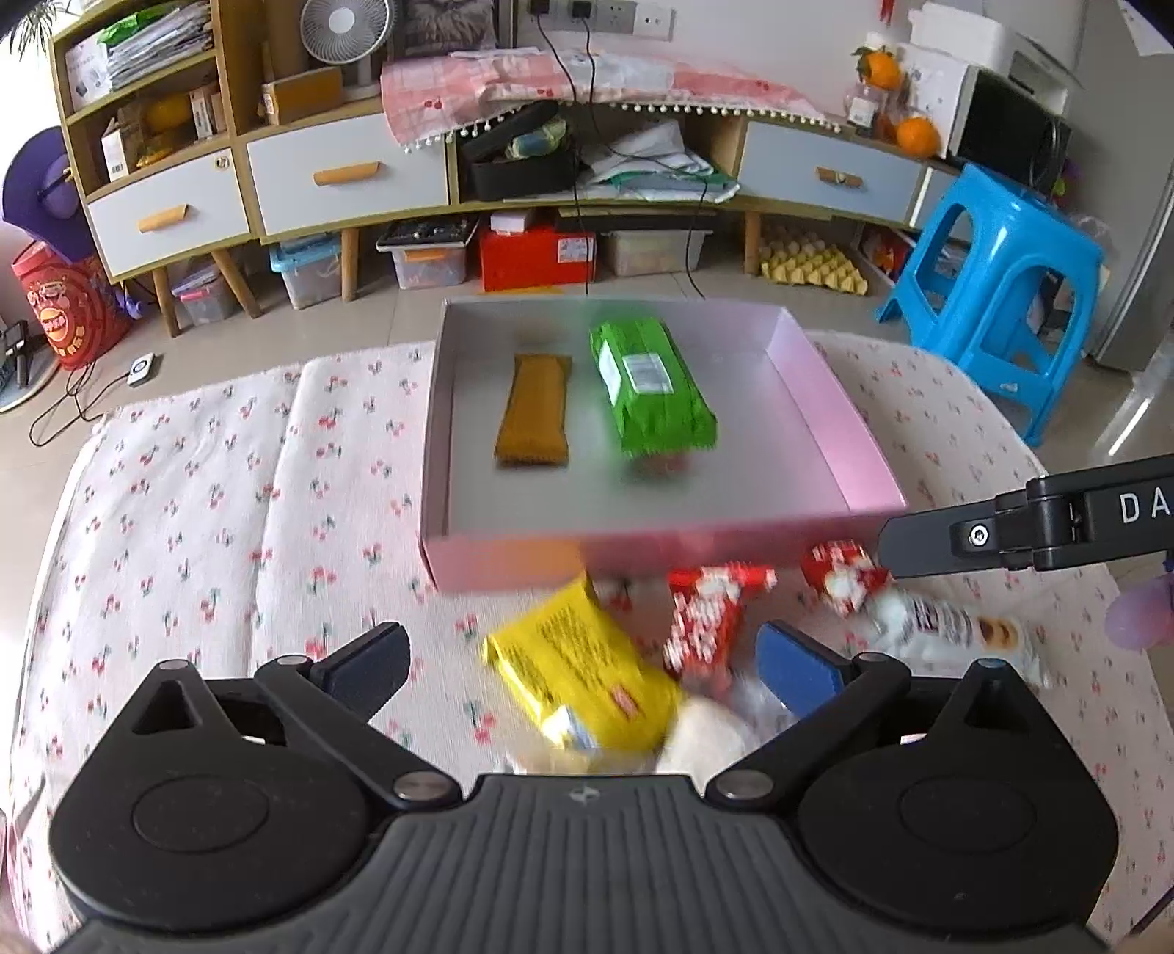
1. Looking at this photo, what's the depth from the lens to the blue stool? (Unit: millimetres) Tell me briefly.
About 622 millimeters.
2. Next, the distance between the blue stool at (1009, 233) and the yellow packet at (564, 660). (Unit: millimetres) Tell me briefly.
They're about 973 millimeters apart.
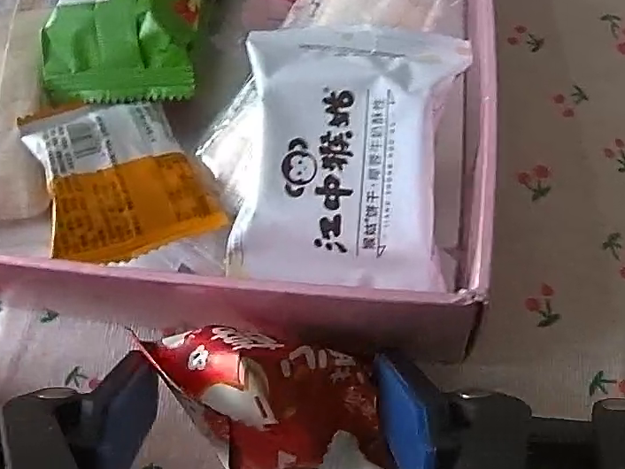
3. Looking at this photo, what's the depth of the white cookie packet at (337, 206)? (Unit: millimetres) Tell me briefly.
About 168 millimeters.
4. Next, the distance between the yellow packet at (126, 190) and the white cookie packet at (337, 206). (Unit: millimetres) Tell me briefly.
They're about 61 millimeters apart.
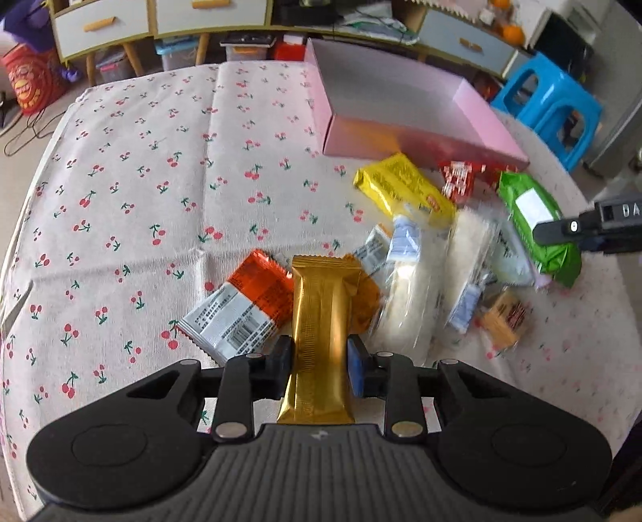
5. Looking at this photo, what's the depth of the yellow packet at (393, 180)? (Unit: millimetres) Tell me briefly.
About 228 millimeters.
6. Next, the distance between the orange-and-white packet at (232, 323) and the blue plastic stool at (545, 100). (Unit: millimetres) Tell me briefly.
They're about 1121 millimeters apart.
